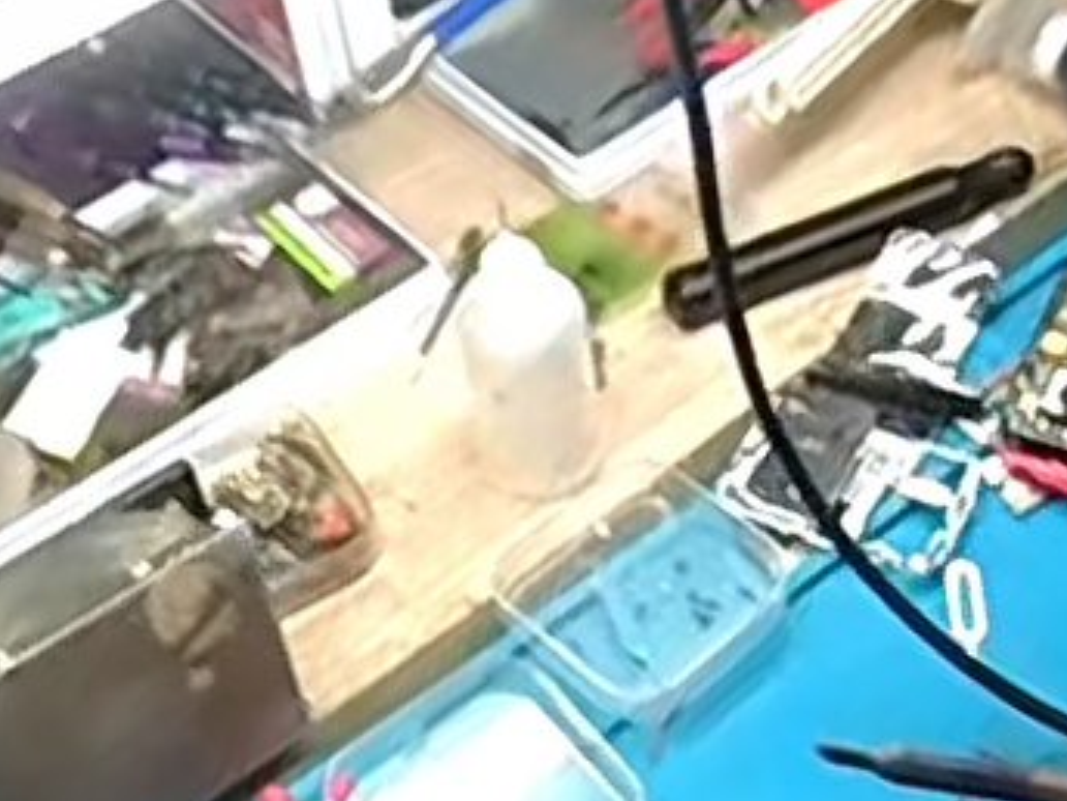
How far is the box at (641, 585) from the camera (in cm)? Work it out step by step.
Edges: (553, 673), (735, 515)
Real size ≈ 6.3 cm
Size in pixels = sqrt((735 - 553)^2 + (673 - 515)^2) = 241 px
Focal length ≈ 1910 px
Depth = focal length * real size / size in pixels = 1910 * 6.3 / 241 = 49.9 cm
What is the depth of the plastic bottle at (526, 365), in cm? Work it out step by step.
Edges: (502, 230), (558, 496)
Real size ≈ 7.4 cm
Size in pixels = sqrt((558 - 502)^2 + (496 - 230)^2) = 272 px
Depth = focal length * real size / size in pixels = 1910 * 7.4 / 272 = 52.0 cm
